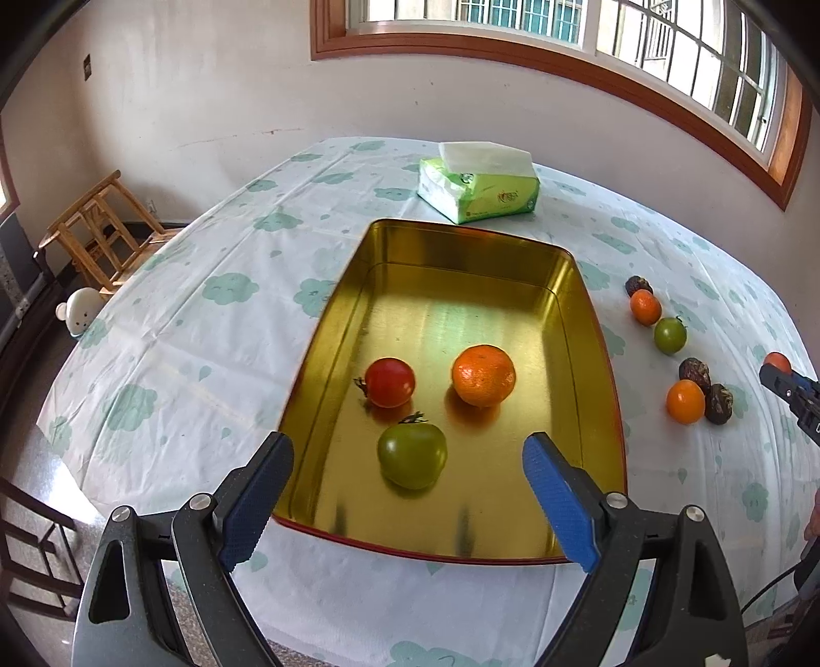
From the image, the width of the tangerine at pixel 482,373 is estimated at 3.9 cm.
From the image, the width of the red tomato at pixel 388,385 is estimated at 3.1 cm.
Measured from the camera, the red tomato at pixel 388,385 is 18.3 cm away.
From where the picture was taken, the tangerine at pixel 482,373 is about 18.1 cm away.
The camera is separated from the green tomato at pixel 670,332 by 21.9 cm.
